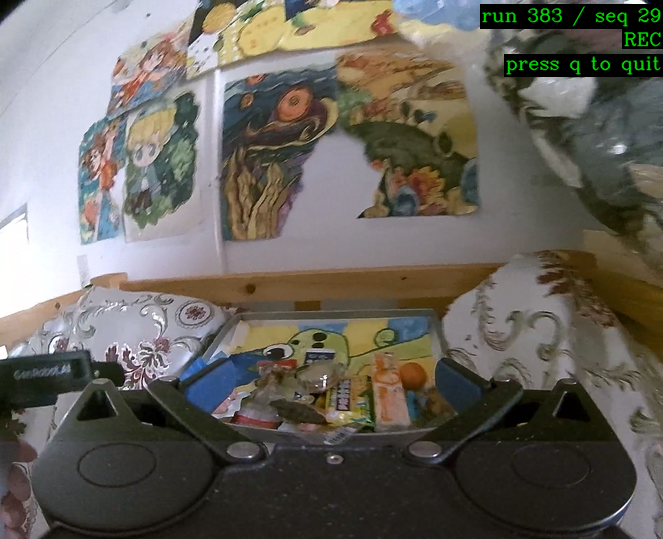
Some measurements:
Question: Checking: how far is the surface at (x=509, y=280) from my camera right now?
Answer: approx. 39.0 cm

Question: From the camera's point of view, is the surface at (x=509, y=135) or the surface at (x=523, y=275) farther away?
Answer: the surface at (x=509, y=135)

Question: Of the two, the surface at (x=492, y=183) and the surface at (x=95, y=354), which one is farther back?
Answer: the surface at (x=492, y=183)

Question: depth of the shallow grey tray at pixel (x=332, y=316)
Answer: approx. 53.8 cm

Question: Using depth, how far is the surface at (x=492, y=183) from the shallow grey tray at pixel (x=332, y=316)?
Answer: approx. 40.3 cm

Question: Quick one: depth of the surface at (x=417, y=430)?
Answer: approx. 28.3 cm

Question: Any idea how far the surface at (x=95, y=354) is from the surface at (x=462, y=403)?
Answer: approx. 52.7 cm

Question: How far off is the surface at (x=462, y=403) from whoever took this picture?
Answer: approx. 9.9 cm

